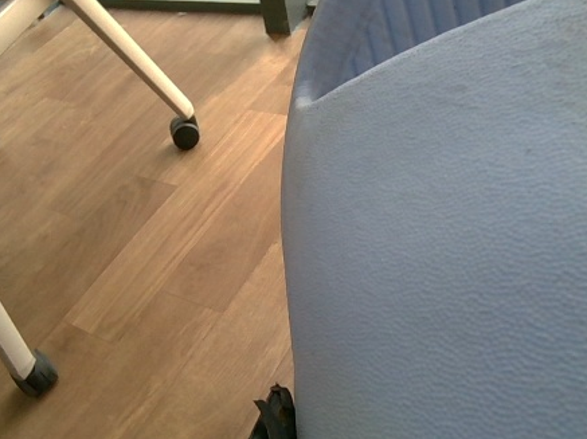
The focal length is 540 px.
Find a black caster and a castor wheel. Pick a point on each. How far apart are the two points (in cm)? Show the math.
Black caster: at (42, 379), depth: about 68.8 cm
Castor wheel: at (186, 129), depth: about 96.4 cm
Gap across the image: about 43.3 cm
Depth gap = 96.4 - 68.8 = 27.6 cm
Straight-line distance = sqrt(gap across the image^2 + depth gap^2) = sqrt(43.3^2 + 27.6^2) = 51.3 cm
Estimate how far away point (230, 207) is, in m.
0.856
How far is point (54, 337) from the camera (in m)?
0.755
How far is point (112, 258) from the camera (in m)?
0.834
